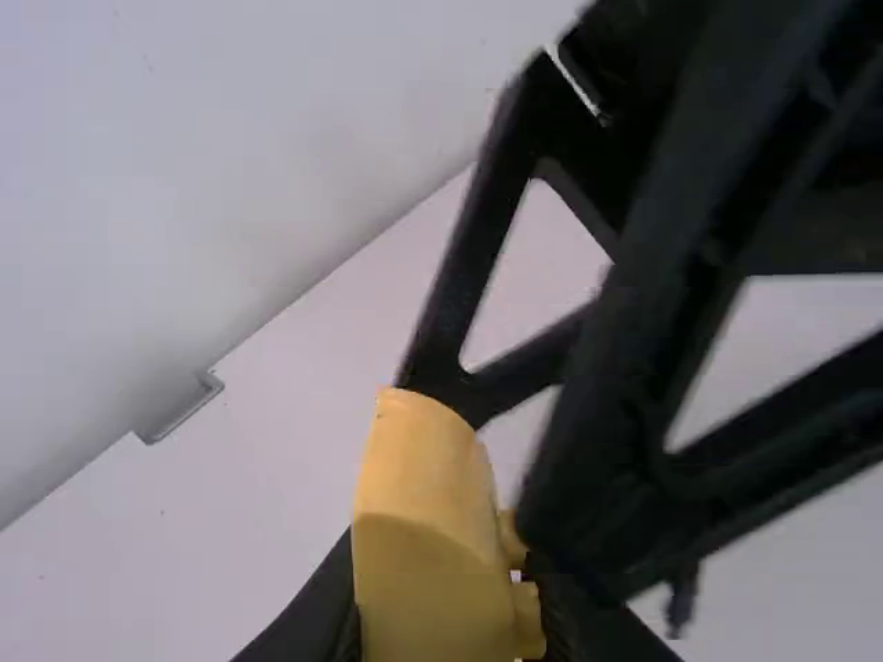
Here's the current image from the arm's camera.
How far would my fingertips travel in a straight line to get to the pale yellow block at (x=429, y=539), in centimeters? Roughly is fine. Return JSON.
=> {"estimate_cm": 3}
